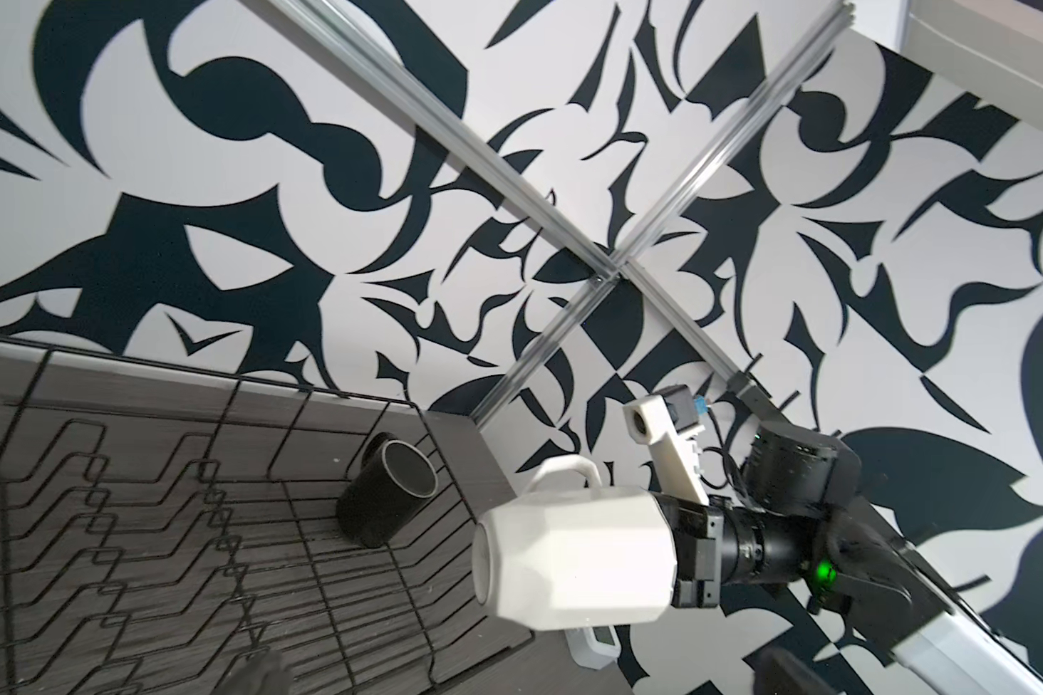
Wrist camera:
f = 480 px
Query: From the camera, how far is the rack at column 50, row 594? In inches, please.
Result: approximately 14.1 in
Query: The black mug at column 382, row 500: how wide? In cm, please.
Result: approximately 8.0 cm
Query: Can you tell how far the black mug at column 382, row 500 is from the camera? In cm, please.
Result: approximately 54.0 cm
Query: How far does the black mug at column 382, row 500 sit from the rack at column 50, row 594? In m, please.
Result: approximately 0.272 m
